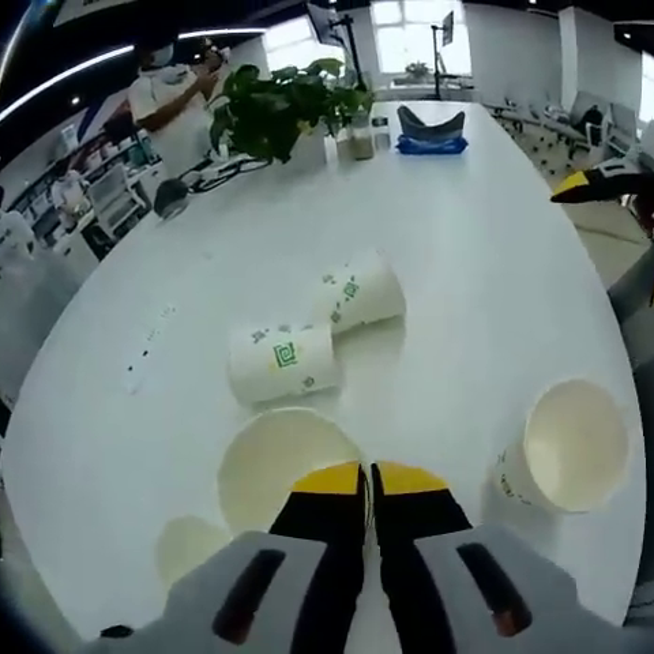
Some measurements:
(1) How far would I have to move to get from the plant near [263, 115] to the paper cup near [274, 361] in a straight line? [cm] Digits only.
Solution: 54.5
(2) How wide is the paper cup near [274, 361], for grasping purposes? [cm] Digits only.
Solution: 5.4
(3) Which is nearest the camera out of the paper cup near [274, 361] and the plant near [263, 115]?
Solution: paper cup
